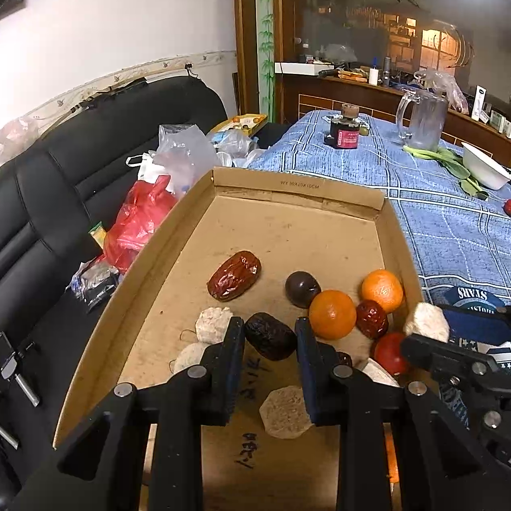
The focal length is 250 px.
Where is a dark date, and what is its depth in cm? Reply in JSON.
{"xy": [271, 341], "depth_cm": 11.1}
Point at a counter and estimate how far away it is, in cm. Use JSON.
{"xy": [472, 238], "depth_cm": 25.3}
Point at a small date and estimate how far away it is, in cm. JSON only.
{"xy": [372, 319], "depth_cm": 15.7}
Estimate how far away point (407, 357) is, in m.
0.107
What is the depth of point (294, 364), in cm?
15.0
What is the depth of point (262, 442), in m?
0.114
